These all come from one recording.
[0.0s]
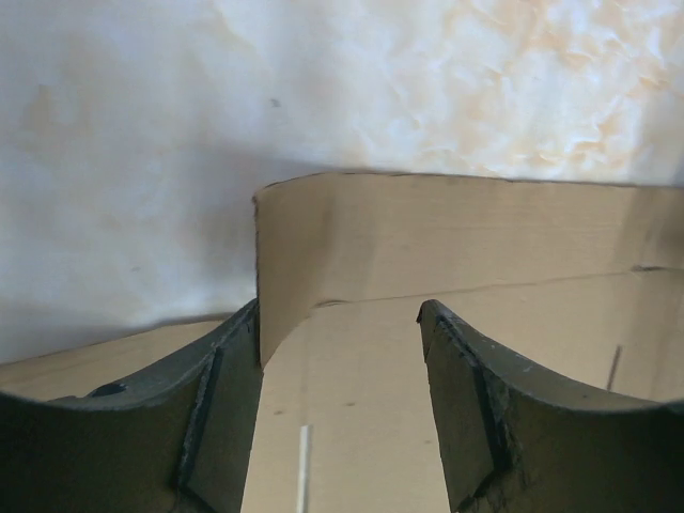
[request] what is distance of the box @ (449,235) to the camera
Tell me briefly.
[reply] Estimated at 21.1 cm.
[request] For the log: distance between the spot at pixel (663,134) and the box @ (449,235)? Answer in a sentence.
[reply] That's roughly 17.8 cm.
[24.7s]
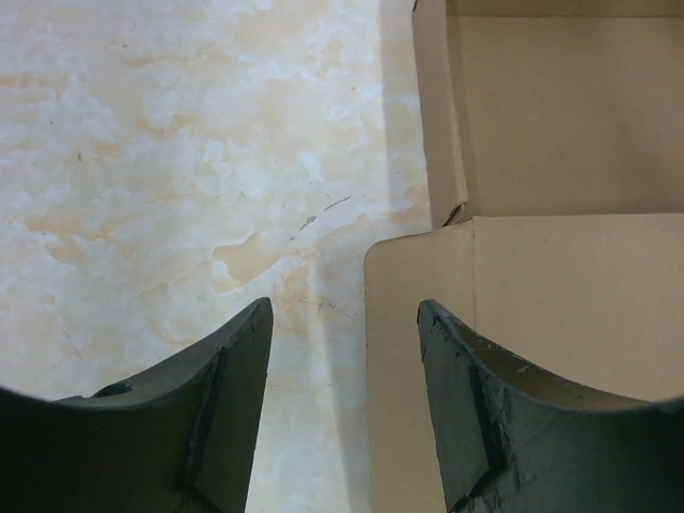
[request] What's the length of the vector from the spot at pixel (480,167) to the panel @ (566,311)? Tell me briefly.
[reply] Roughly 11.8 cm.
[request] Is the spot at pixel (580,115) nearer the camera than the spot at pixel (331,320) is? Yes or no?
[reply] No.
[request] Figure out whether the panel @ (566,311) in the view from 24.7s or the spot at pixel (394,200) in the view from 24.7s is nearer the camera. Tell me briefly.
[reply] The panel @ (566,311) in the view from 24.7s, it seems.
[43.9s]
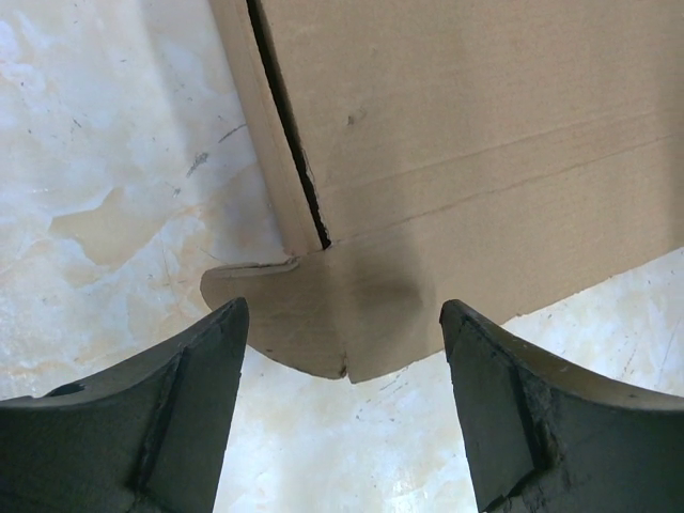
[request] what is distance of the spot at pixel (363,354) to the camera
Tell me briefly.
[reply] Looks like 15.3 cm.
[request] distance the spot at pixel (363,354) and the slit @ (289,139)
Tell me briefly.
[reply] approx 8.0 cm
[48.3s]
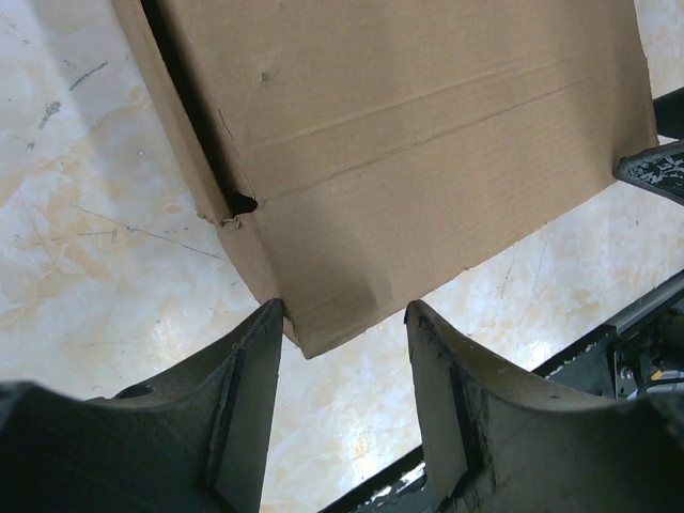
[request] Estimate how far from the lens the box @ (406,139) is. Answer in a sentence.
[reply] It's roughly 16.0 cm from the lens.
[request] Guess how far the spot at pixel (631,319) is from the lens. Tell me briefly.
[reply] 43.9 cm, roughly.
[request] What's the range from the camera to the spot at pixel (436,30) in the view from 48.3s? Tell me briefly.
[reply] About 16.5 cm.
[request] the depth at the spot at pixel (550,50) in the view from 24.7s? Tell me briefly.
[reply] Roughly 31.6 cm.
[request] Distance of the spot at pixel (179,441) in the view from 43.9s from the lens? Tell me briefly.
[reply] Depth: 9.0 cm.
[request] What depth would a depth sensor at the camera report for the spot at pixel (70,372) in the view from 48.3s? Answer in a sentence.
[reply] I'd estimate 19.1 cm.
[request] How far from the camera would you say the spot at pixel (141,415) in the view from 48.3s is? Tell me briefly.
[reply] 4.9 cm.
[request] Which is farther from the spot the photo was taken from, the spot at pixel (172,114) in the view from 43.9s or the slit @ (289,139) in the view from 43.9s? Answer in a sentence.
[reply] The farther one is the spot at pixel (172,114) in the view from 43.9s.
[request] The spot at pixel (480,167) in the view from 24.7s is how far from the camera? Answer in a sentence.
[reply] It's about 28.8 cm away.
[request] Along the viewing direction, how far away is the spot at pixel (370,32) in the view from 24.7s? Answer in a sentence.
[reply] The camera is 31.4 cm from the spot at pixel (370,32) in the view from 24.7s.
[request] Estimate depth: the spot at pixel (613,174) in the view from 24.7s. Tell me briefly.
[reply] Around 29.1 cm.
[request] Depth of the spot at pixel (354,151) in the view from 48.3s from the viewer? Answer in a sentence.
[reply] The depth is 15.0 cm.
